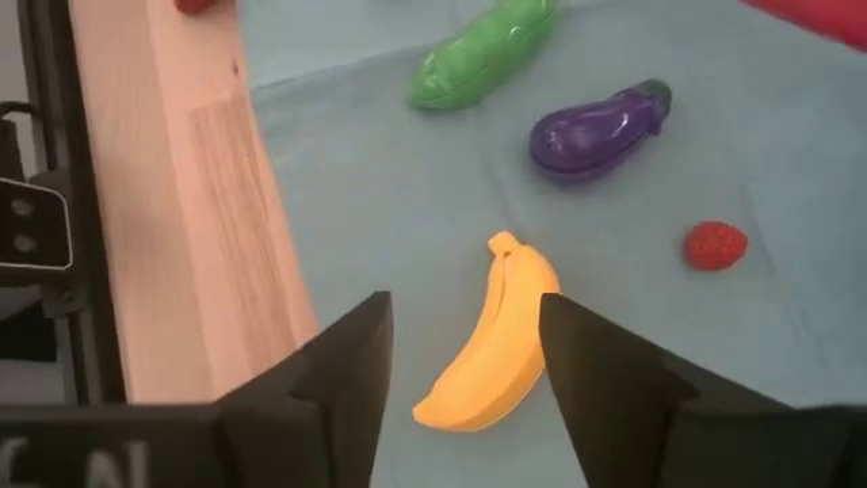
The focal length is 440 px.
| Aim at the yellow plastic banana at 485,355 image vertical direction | down |
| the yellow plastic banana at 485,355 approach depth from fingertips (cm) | 6.0 |
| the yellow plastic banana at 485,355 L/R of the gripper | right |
